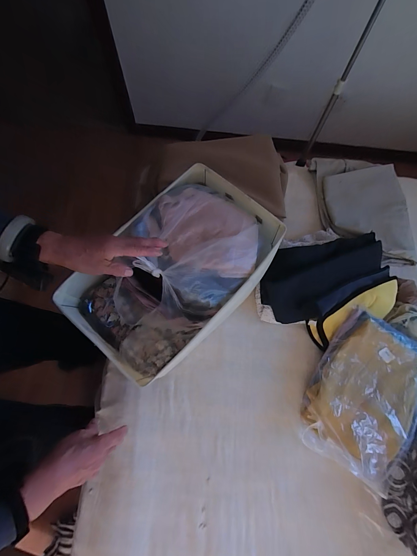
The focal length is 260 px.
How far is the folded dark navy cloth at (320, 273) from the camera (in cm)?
69.3
